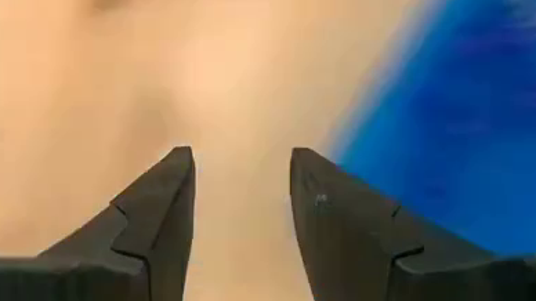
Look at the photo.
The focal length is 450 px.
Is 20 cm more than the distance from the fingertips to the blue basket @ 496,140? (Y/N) Y.
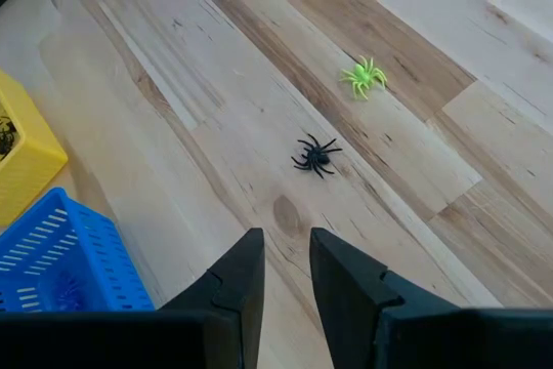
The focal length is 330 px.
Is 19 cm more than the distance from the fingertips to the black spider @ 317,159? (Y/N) Y.
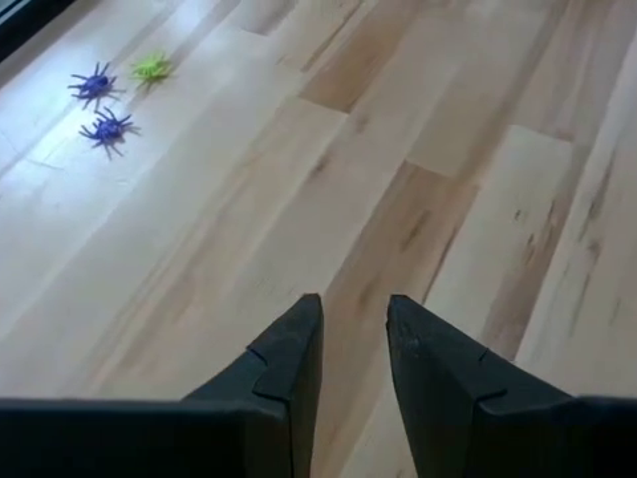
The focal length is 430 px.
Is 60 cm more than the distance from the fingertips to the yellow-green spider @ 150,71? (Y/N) Y.
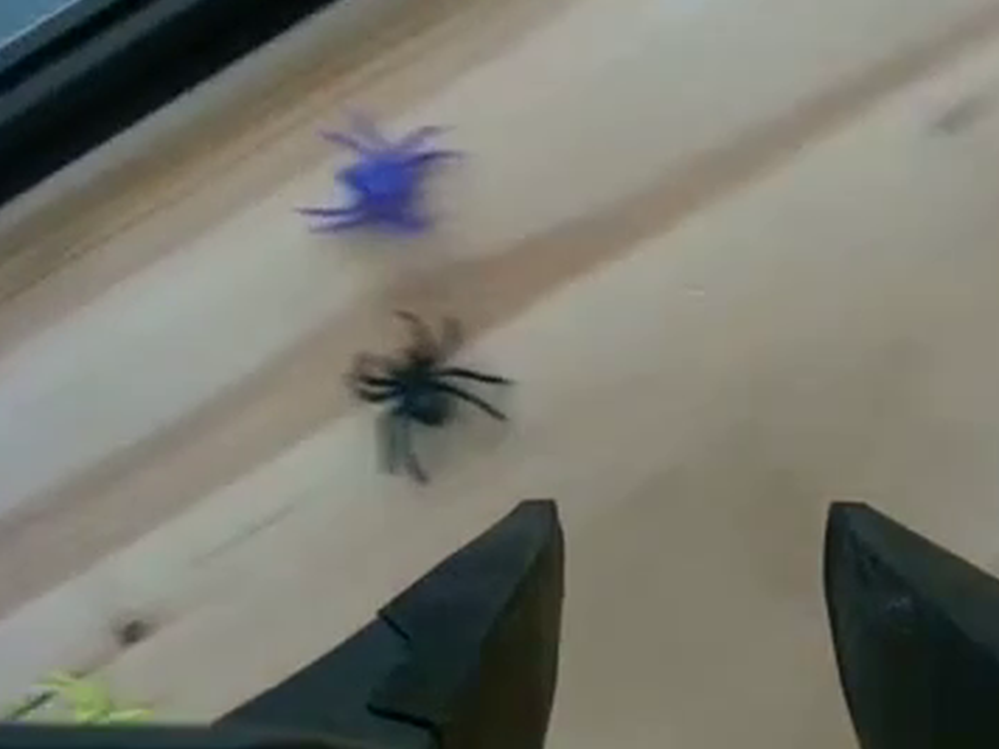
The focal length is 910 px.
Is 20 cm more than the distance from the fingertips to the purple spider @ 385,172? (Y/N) Y.
